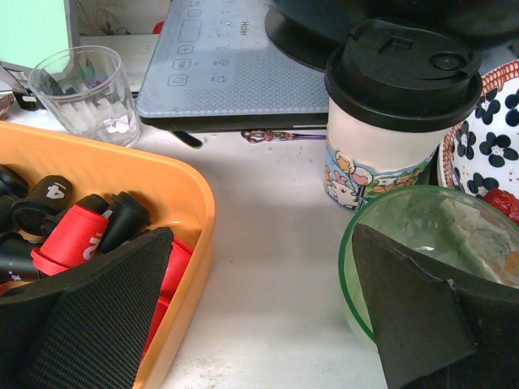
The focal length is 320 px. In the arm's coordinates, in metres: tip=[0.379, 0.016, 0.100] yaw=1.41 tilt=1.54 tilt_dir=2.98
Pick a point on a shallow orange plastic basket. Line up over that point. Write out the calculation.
Shallow orange plastic basket: at (177, 194)
Spot straight below the gripper: (260, 304)
Offset right in the picture ≈ -0.060 m
Offset up in the picture ≈ 0.070 m
Picture right, in the arm's axes = (cos(yaw), sin(yaw)) = (cos(1.41), sin(1.41)) = (0.160, 0.987)
Picture up, in the arm's axes = (-sin(yaw), cos(yaw)) = (-0.987, 0.160)
Move = offset right · picture right + offset up · picture up = -0.060 · (0.160, 0.987) + 0.070 · (-0.987, 0.160) = (-0.079, -0.048) m
Target = tip + move = (0.379, 0.016) + (-0.079, -0.048) = (0.300, -0.032) m
Length of the move = √((-0.079)² + (-0.048)²) = 0.092 m
Lined up already (within 0.02 m)? 0.092 ≥ 0.02, so no
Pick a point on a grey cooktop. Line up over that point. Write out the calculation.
Grey cooktop: at (216, 65)
Spot straight below the gripper: (260, 304)
Offset right in the picture ≈ -0.039 m
Offset up in the picture ≈ 0.208 m
Picture right, in the arm's axes = (cos(yaw), sin(yaw)) = (cos(1.41), sin(1.41)) = (0.160, 0.987)
Picture up, in the arm's axes = (-sin(yaw), cos(yaw)) = (-0.987, 0.160)
Move = offset right · picture right + offset up · picture up = -0.039 · (0.160, 0.987) + 0.208 · (-0.987, 0.160) = (-0.212, -0.005) m
Target = tip + move = (0.379, 0.016) + (-0.212, -0.005) = (0.167, 0.011) m
Length of the move = √((-0.212)² + (-0.005)²) = 0.212 m
Lined up already (within 0.02 m)? 0.212 ≥ 0.02, so no
